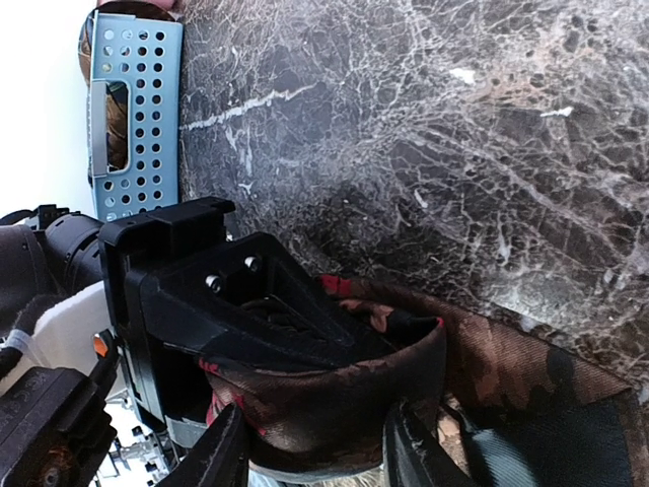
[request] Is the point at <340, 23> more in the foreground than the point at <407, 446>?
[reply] no
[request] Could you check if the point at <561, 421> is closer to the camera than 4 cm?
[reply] no
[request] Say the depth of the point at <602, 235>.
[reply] About 6.2 cm.
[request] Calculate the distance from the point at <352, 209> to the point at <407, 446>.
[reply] The distance is about 8.6 cm.
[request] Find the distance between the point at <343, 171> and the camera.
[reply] Roughly 13.1 cm from the viewpoint.
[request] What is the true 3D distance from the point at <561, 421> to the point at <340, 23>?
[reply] Estimated: 15.5 cm.
